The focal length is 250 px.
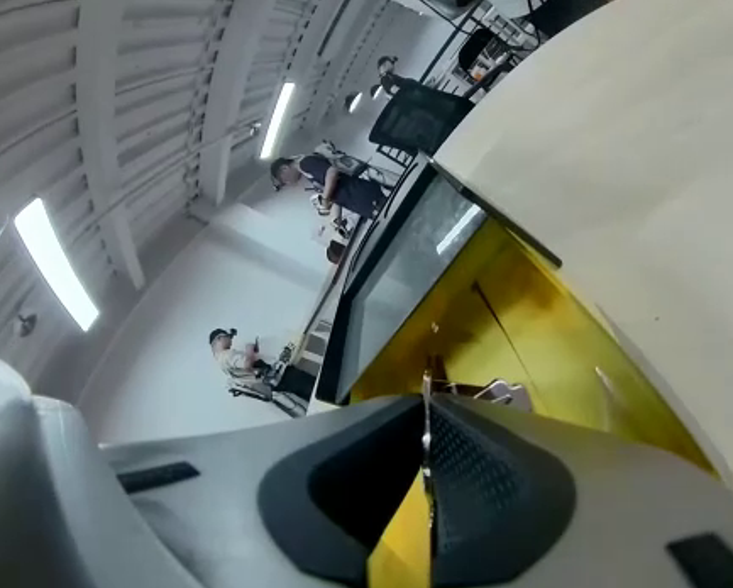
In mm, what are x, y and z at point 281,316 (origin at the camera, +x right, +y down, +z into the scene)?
(-1093, 290, 3355)

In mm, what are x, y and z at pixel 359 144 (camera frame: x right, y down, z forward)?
(-230, -2891, 4558)

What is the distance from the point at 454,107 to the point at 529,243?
4.134ft

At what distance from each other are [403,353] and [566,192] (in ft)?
0.637

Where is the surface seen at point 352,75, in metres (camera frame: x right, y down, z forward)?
(-0.412, -3.668, 3.509)

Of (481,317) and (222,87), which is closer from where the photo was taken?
(481,317)

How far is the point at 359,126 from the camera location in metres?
4.242

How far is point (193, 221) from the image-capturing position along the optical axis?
10.894 ft

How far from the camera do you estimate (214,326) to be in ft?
9.473

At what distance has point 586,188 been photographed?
0.378ft

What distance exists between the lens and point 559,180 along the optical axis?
14.1 centimetres

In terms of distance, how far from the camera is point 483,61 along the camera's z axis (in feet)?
5.004

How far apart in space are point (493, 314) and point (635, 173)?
13.2cm

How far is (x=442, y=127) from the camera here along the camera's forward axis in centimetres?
100.7

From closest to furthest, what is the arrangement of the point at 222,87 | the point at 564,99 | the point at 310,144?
the point at 564,99
the point at 222,87
the point at 310,144

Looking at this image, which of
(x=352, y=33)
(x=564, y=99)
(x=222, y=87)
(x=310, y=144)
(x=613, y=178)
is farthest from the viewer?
(x=310, y=144)

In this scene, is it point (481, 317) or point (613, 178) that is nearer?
point (613, 178)

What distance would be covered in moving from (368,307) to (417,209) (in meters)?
0.112

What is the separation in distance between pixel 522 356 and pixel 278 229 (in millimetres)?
4002

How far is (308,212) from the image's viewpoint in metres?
4.266

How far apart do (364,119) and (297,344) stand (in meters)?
4.067

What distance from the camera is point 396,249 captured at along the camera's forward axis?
25.2 cm
